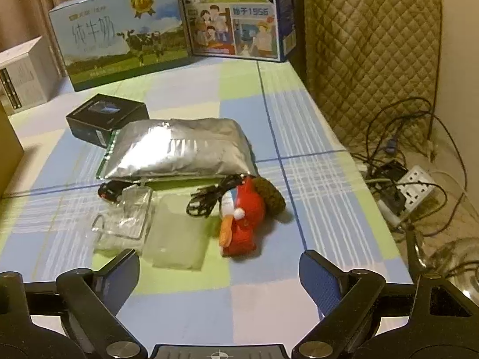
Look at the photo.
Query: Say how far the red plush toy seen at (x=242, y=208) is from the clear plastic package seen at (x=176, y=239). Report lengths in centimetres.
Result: 8.5 centimeters
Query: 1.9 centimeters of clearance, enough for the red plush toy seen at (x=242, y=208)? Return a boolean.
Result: False
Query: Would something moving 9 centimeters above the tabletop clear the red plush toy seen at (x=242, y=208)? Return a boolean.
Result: True
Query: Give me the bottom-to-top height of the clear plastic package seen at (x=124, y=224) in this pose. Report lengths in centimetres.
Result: 2.1 centimeters
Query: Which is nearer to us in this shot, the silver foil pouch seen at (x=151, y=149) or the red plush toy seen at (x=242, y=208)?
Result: The red plush toy
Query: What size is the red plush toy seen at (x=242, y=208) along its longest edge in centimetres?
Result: 7.6 centimeters
